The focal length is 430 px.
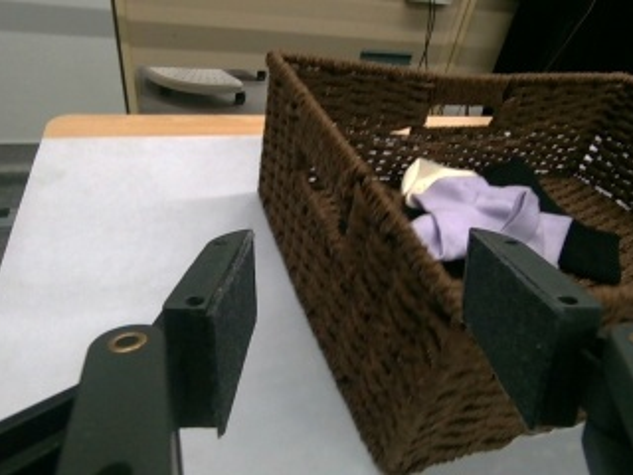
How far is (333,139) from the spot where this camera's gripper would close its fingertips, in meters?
0.12

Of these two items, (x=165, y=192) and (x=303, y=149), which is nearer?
(x=303, y=149)

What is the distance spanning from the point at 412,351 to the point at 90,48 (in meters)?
1.45

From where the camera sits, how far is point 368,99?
36.2 cm

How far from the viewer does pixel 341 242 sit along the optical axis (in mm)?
227

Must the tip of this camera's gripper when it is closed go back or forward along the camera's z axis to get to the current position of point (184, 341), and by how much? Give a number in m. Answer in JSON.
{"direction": "back", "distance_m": 0.043}

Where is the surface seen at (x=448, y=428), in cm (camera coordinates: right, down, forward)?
(5.9, 8.5, 19.0)

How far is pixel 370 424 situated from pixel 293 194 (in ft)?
0.49

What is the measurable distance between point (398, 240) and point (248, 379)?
0.13 meters

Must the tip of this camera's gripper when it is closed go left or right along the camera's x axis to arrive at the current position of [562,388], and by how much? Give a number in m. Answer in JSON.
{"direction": "right", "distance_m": 0.032}

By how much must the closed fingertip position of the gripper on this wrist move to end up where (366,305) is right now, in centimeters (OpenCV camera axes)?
(1.4, 2.5, 9.0)

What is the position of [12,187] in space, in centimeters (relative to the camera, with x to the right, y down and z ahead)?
(-95.2, -15.8, 133.7)

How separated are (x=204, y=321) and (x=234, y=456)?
17.0 cm

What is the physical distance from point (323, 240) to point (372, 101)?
0.17 metres

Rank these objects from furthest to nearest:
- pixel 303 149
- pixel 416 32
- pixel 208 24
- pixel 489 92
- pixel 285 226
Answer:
1. pixel 416 32
2. pixel 208 24
3. pixel 489 92
4. pixel 285 226
5. pixel 303 149

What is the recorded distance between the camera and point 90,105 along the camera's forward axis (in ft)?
4.55

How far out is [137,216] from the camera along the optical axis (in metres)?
0.34

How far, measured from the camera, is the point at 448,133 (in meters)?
0.41

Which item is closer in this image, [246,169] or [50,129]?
[246,169]

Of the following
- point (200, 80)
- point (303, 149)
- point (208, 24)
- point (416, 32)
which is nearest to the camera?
point (303, 149)

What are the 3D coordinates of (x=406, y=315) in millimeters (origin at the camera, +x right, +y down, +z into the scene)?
(36, 31, 171)

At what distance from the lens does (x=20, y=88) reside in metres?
1.29

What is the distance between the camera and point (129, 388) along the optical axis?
0.06 m

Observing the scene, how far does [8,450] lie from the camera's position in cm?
5.8

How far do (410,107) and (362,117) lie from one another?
45mm

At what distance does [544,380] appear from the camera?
0.235 ft

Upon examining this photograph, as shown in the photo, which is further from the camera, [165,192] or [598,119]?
[598,119]
